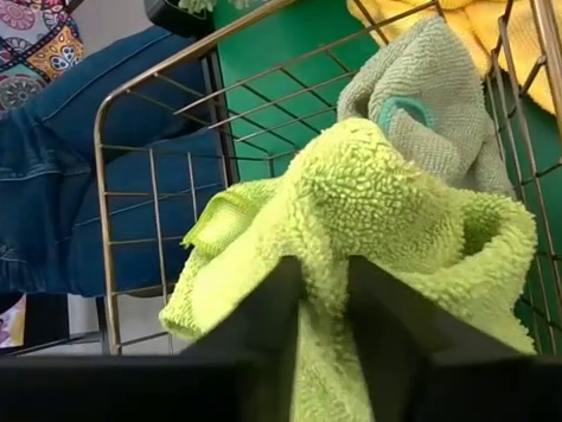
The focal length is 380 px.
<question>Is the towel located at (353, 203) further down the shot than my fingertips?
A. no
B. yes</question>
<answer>A. no</answer>
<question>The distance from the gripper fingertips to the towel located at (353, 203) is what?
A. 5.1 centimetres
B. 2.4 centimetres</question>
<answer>B. 2.4 centimetres</answer>
